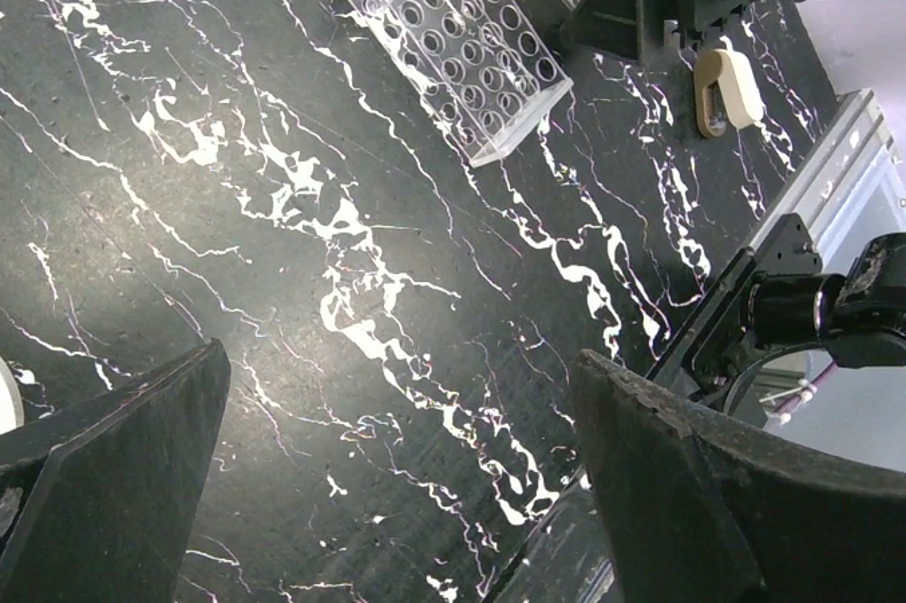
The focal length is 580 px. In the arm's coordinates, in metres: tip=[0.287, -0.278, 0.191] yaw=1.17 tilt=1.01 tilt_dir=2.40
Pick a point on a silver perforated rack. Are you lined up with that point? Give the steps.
Silver perforated rack: pixel (454, 34)
Going straight down, the gripper lands at: (243, 335)
Offset right in the image ≈ 0.128 m
Offset up in the image ≈ 0.188 m
Image right, in the arm's axes = (cos(yaw), sin(yaw)) = (cos(1.17), sin(1.17)) = (0.390, 0.921)
Image up, in the arm's axes = (-sin(yaw), cos(yaw)) = (-0.921, 0.390)
Move = offset right × image right + offset up × image up = 0.128 × (0.390, 0.921) + 0.188 × (-0.921, 0.390) = (-0.123, 0.191) m
New position = tip + move = (0.287, -0.278) + (-0.123, 0.191) = (0.164, -0.087) m
Length of the move = √((-0.123)² + 0.191²) = 0.227 m
Lined up (within 0.02 m)? 0.227 ≥ 0.02, so no
